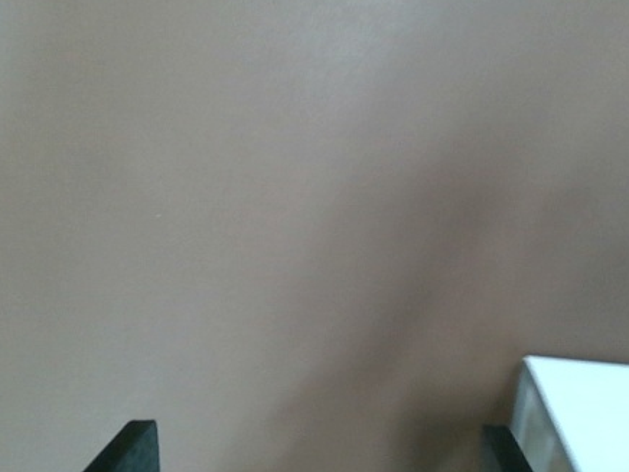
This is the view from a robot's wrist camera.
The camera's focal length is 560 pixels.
How far into the scene is the surface at (74, 302), counting from the camera?
a) 31 cm
b) 86 cm
c) 51 cm
d) 18 cm
=> c
the camera and the surface at (231, 273) more than 30 cm apart?
a) Yes
b) No
=> a
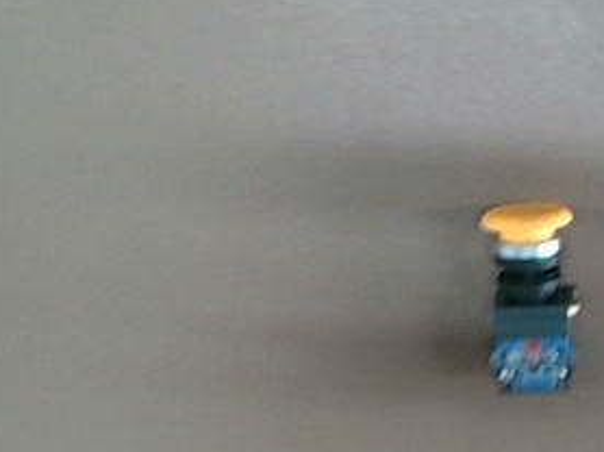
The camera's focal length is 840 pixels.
How far into the scene is the surface at (457, 88), counting from the camera?
a) 119 cm
b) 20 cm
c) 66 cm
d) 37 cm
=> d
the camera and the surface at (413, 42) more than 50 cm apart?
a) No
b) Yes
=> a
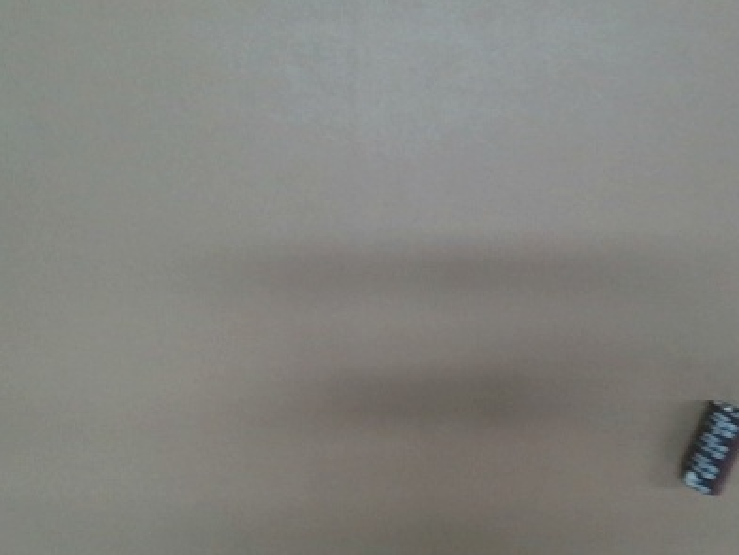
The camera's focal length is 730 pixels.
How far into the scene is the surface at (583, 106), counting from the camera?
a) 30 cm
b) 47 cm
=> b
the camera and the surface at (393, 310) more than 30 cm apart?
a) Yes
b) No
=> a
